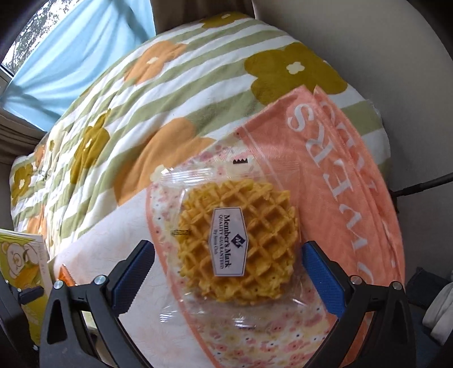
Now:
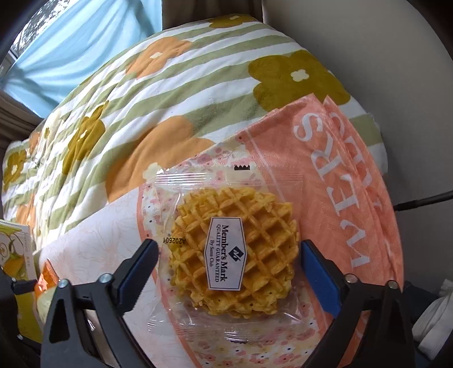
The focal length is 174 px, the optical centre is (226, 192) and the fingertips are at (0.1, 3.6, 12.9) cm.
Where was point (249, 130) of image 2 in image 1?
[246, 125]
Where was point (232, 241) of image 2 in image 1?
[233, 229]
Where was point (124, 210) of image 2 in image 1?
[133, 210]
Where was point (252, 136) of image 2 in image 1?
[249, 130]
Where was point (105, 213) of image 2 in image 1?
[115, 216]
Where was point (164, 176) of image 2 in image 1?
[169, 175]
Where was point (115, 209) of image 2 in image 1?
[125, 211]
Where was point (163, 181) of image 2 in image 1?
[168, 180]
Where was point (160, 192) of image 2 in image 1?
[167, 191]
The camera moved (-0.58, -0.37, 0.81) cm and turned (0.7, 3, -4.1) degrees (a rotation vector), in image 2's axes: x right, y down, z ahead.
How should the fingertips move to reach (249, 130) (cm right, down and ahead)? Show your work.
In image 1: (246, 125)
Lens distortion: small
Corrected for the turn = (246, 125) rotated by (-0.7, -3, 4.1) degrees = (241, 129)
Disparity in x = 241 − 249 = -8 px, too small to triangulate
Depth ≈ 13.8 cm
Right of the camera ≈ 1.9 cm
Down from the camera ≈ -5.2 cm
Offset = (right, down, depth) − fingertips = (1.9, -5.2, 13.8) − (0.1, 3.6, 12.9) = (1.8, -8.8, 0.9) cm
Would closing now pinch that exact spot? no
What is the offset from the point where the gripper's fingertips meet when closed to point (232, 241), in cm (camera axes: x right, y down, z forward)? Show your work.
In image 1: (233, 229)
Lens distortion: small
Corrected for the turn = (233, 229) rotated by (-0.7, -3, 4.1) degrees = (221, 231)
Disparity in x = 221 − 232 = -11 px
Pixels from centre = 221 − 226 = -5 px
Depth = (focal length × move right − pixels from centre × move ahead) / disparity = (174 × (-0.58) − (-5) × 0.81) / (-11) = (-100.92 − (-4.05)) / (-11) = -96.87 / (-11) = 8.8 cm
Right of the camera = (x − centre x) × depth / focal length = (232 − 226) × 8.8 / 174 = 0.3 cm
Down from the camera = (y − centre y) × depth / focal length = (241 − 192) × 8.8 / 174 = 2.5 cm
Offset = (right, down, depth) − fingertips = (0.3, 2.5, 8.8) − (0.1, 3.6, 12.9) = (0.2, -1.1, -4.1) cm
Would closing now pinch that exact spot? no
